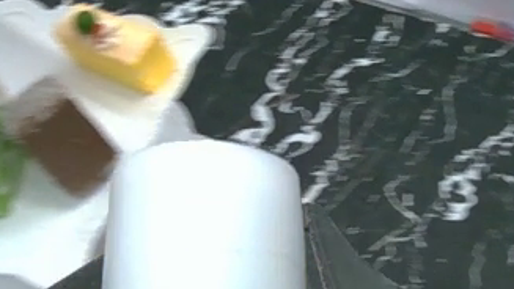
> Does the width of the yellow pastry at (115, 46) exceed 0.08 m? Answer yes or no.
no
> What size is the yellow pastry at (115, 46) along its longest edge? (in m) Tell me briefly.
0.073 m, roughly.
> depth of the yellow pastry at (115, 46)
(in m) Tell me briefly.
Looks like 0.393 m.
